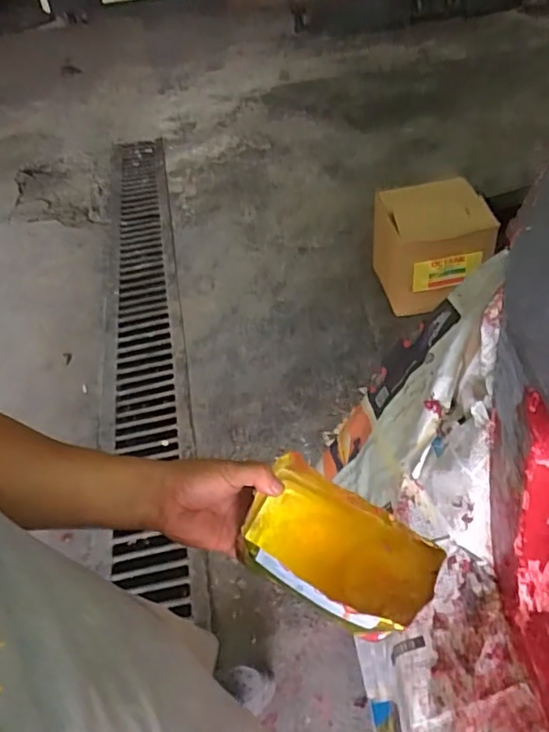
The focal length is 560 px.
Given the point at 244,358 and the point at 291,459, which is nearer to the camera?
the point at 291,459

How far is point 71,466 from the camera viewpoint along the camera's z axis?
1.613 feet

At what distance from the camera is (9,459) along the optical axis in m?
0.476

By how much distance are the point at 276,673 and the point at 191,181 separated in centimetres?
224.8

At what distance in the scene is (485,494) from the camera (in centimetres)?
62.9

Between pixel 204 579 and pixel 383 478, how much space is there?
820 millimetres

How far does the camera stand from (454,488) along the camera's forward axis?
25.56 inches

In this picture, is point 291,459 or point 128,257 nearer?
point 291,459

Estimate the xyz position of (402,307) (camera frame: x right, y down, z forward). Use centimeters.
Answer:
(44.6, -20.3, 195.7)

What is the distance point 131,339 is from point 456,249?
115.0cm

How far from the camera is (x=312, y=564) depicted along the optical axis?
552 mm

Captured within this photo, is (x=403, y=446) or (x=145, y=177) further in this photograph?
(x=145, y=177)

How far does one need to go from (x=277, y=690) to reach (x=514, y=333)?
39.31 inches

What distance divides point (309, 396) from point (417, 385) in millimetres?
1012

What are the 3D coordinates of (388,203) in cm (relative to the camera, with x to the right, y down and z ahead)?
(40.4, -57.8, 198.9)

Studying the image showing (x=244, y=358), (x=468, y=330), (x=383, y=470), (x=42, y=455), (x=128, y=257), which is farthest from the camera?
(x=128, y=257)

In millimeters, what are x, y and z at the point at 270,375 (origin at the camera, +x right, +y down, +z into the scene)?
(-14, 32, 1811)

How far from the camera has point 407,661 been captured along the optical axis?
2.019 ft

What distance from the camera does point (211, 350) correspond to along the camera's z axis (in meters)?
1.913

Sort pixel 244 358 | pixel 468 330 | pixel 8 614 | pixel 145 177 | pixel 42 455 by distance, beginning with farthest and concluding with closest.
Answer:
pixel 145 177 → pixel 244 358 → pixel 468 330 → pixel 42 455 → pixel 8 614

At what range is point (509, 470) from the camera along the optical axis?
1.801ft

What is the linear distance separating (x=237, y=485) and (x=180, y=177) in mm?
2529

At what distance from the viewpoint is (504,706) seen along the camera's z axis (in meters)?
0.574
